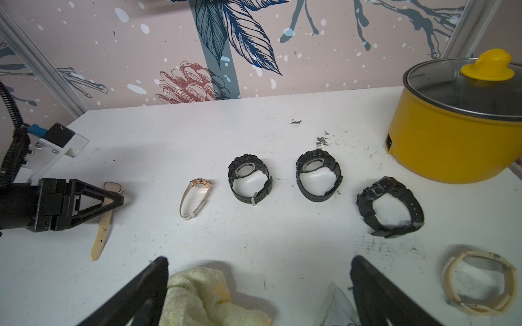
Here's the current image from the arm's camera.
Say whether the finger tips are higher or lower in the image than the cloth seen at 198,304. In the image, the finger tips appear higher than the cloth seen at 198,304.
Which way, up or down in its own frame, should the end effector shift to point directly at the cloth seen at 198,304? Shift down.
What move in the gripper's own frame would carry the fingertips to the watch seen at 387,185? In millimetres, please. Shift 169 mm to the right, 49 mm down and 145 mm forward.
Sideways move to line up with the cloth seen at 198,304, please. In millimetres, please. It comes to 58 mm to the left.
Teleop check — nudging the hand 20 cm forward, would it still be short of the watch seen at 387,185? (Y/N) N
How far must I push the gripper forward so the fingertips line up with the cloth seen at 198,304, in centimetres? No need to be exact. Approximately 3 cm.
